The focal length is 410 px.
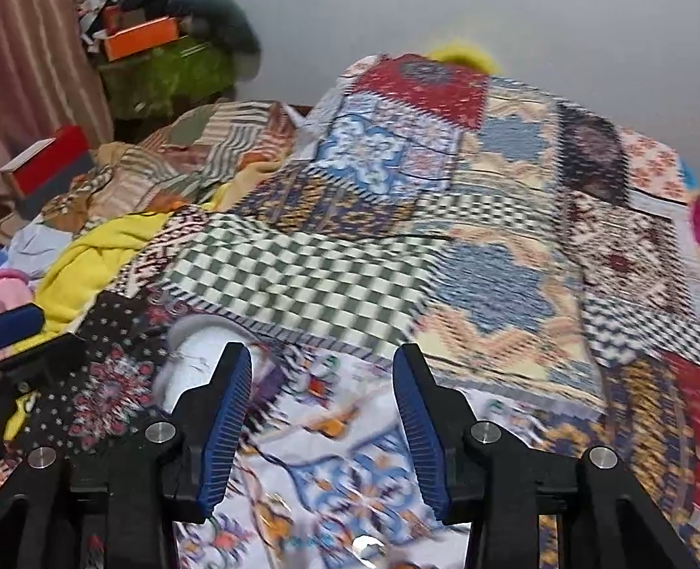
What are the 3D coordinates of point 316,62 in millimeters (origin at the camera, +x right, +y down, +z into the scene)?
(-124, -904, 1480)

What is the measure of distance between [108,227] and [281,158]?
0.360 metres

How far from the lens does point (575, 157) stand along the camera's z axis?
586mm

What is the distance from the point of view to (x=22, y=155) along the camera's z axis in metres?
0.861

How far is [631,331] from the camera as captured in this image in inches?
13.89

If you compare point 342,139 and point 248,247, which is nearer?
point 248,247

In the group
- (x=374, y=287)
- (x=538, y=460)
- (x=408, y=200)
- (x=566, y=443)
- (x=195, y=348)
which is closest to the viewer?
(x=538, y=460)

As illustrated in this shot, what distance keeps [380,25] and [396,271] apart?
1.307m

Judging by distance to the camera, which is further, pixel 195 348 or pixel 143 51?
pixel 143 51

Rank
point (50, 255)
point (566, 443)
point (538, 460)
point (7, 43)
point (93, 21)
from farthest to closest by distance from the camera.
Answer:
point (93, 21) > point (7, 43) > point (50, 255) > point (566, 443) > point (538, 460)

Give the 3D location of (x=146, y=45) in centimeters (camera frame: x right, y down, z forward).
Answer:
(-73.4, -87.0, 116.4)

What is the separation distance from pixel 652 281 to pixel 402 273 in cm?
39.5

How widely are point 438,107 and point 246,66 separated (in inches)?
51.71

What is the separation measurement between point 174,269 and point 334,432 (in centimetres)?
22.5

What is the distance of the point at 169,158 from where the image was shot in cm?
93.7

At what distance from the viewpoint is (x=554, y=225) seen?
53.1cm

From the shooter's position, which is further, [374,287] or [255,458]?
[374,287]

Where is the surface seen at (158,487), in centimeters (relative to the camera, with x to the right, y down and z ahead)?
(-3.4, 3.8, 6.2)

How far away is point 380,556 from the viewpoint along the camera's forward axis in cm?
22.1

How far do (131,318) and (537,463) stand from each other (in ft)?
1.206

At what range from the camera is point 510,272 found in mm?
398

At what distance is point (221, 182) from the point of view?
89.3 cm

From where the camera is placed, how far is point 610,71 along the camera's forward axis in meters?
1.038
